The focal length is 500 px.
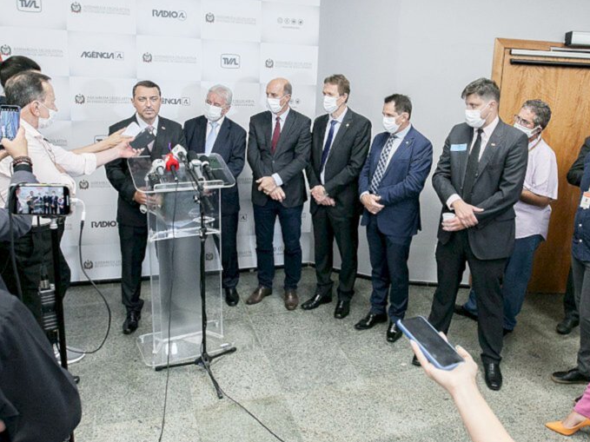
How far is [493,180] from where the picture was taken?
279 cm

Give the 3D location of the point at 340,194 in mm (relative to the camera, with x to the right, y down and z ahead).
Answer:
(339, -195, 3714)

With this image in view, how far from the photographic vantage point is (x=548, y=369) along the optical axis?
10.2ft

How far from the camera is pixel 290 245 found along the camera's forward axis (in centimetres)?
400

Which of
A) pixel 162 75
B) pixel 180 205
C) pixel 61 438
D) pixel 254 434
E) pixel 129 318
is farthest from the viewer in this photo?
pixel 162 75

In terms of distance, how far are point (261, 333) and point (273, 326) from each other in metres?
0.15

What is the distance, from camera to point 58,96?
4.02 m

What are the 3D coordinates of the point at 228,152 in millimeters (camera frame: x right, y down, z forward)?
(-505, -526, 3878)

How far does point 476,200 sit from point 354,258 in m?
1.21

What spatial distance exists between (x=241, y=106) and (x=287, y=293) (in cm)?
167

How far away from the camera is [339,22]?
436 cm

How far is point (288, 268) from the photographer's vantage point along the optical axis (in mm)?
4049

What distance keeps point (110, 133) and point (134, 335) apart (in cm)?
145

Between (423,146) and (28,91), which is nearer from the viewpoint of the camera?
(28,91)

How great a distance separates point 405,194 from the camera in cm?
329

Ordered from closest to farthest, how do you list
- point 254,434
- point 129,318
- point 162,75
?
point 254,434
point 129,318
point 162,75

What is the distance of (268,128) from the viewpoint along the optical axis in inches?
153

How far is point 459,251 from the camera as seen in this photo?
3000 mm

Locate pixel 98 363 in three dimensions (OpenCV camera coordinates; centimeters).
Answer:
(-118, 86, 315)

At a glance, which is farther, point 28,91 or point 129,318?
point 129,318

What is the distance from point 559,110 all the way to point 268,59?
2.53 meters

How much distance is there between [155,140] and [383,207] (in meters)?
1.66

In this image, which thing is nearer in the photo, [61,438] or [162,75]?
[61,438]
